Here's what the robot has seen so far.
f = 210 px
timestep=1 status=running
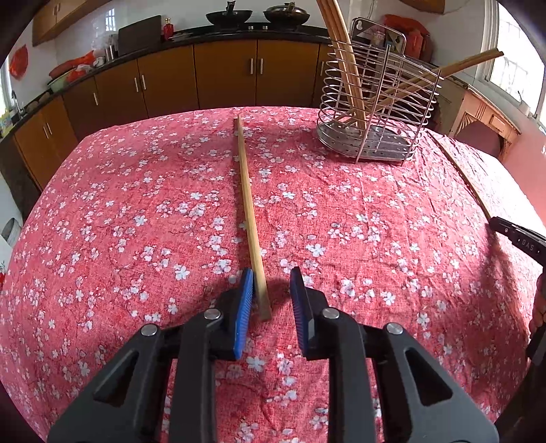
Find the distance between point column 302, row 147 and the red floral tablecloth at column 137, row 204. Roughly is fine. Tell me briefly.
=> Somewhere around 7 inches.
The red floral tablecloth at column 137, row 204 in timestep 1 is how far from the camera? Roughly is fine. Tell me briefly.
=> Looks like 6 inches.
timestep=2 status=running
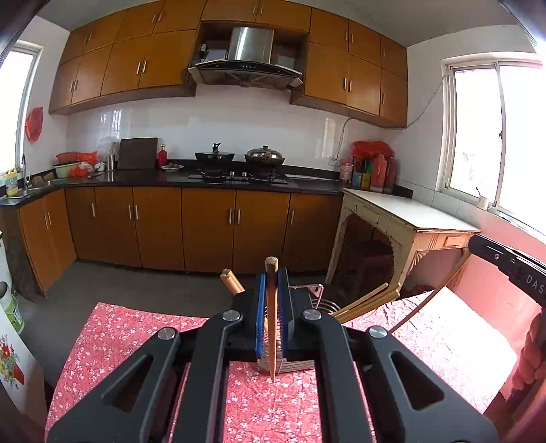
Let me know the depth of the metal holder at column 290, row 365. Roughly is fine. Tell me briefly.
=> I'd estimate 14 inches.
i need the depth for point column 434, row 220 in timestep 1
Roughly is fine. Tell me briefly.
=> Around 7 inches.
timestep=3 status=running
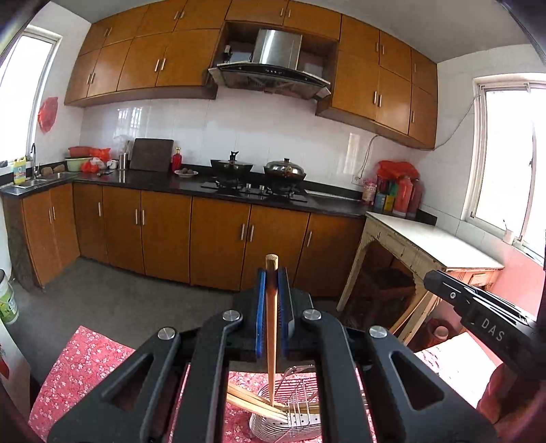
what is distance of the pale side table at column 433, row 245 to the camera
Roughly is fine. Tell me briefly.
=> 33 inches or so.
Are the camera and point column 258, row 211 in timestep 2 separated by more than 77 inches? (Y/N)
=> N
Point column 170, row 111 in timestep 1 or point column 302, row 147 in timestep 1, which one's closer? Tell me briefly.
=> Point column 302, row 147 in timestep 1 sits closer.
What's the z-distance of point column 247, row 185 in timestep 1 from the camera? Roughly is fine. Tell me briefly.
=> Around 7 inches.
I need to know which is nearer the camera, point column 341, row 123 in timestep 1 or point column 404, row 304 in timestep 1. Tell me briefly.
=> Point column 404, row 304 in timestep 1 is the nearer one.
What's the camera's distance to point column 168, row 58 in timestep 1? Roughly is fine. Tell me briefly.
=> The depth is 34 inches.
